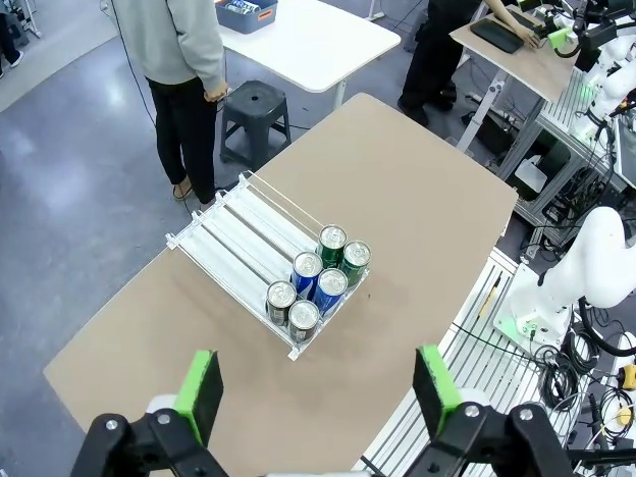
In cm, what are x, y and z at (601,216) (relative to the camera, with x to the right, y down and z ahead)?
(65.2, -5.1, 66.3)

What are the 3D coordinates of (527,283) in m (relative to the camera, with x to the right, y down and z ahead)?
(0.588, 0.127, 0.910)

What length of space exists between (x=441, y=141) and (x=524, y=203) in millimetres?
1290

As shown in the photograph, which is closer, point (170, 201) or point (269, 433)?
point (269, 433)

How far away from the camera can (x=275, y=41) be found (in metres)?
1.239

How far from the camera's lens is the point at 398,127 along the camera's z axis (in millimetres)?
1056

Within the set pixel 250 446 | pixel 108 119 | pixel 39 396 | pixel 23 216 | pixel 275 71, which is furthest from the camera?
pixel 108 119

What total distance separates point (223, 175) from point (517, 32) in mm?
1828

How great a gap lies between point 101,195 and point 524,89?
3.653m

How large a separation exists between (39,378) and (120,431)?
1.847 m

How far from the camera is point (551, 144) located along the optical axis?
2030 mm

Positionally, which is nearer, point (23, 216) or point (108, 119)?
point (23, 216)

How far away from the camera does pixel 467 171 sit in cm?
100.7

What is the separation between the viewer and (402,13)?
3336mm

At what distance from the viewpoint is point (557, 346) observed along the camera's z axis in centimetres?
88.4

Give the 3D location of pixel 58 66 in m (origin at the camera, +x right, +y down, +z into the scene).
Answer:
(-2.277, -1.510, 2.384)

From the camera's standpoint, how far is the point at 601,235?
63.5 cm

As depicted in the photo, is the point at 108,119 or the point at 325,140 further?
the point at 108,119

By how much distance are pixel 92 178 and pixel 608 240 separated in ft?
7.758

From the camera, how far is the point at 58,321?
1446 mm

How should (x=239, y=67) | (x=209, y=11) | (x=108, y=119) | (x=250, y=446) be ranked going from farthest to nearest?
(x=239, y=67)
(x=108, y=119)
(x=209, y=11)
(x=250, y=446)

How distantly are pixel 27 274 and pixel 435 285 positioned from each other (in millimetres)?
1976

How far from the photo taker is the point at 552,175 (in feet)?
6.507
